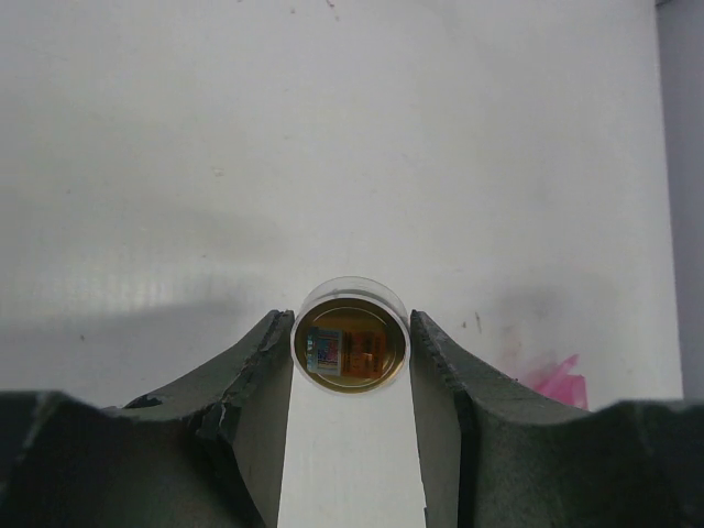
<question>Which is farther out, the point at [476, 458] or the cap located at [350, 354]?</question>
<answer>Farther: the cap located at [350, 354]</answer>
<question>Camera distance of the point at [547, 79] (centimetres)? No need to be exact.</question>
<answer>The point at [547, 79] sits about 39 cm away.</answer>
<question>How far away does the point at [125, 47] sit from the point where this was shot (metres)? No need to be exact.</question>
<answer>It's about 0.16 m away.</answer>
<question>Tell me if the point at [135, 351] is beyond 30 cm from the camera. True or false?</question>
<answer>false</answer>
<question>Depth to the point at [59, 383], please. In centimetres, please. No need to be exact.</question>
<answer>Depth: 14 cm.</answer>
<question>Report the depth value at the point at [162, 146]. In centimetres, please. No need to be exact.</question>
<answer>About 17 cm.</answer>
